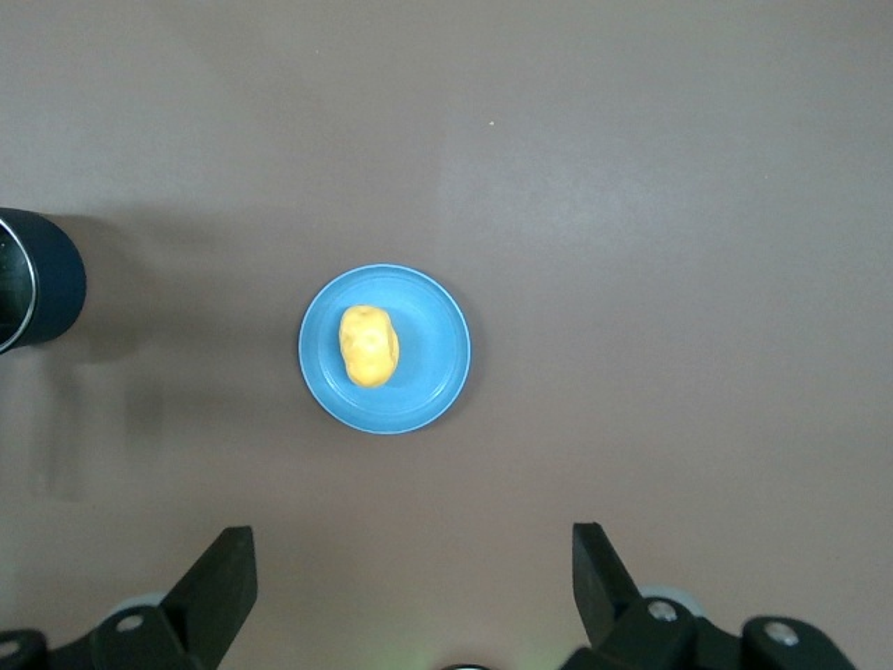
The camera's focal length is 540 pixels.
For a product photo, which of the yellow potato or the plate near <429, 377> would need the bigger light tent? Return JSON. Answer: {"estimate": "the plate"}
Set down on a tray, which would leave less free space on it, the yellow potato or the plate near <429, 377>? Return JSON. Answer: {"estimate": "the plate"}
